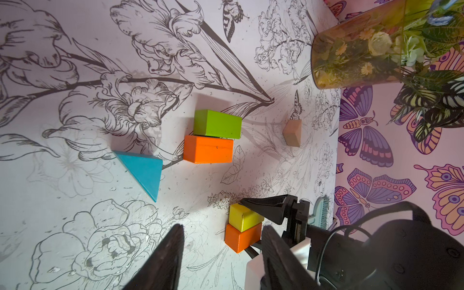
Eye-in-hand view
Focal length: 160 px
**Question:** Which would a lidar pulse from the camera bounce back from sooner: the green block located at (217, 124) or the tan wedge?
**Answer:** The green block

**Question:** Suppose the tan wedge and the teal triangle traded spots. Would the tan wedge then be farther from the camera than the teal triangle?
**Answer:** No

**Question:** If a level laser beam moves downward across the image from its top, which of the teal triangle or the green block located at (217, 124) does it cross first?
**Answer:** The green block

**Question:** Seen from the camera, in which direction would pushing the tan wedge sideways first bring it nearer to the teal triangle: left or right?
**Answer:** Left

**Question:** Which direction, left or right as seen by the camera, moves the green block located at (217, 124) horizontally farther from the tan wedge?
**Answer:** Left

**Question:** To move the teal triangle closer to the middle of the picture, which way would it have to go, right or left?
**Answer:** Right

